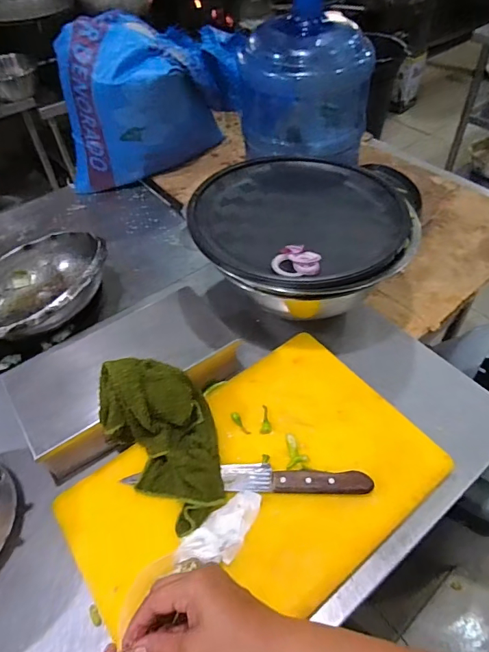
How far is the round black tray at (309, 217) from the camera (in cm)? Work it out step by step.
Opposite edges: (186, 215), (410, 239)
Real size ≈ 37.8 cm
Size in pixels = √((410 − 186)² + (239 − 215)²) = 225 px
Focal length ≈ 430 px
Depth = focal length × real size ÷ size in pixels = 430 × 37.8 ÷ 225 = 72.2 cm
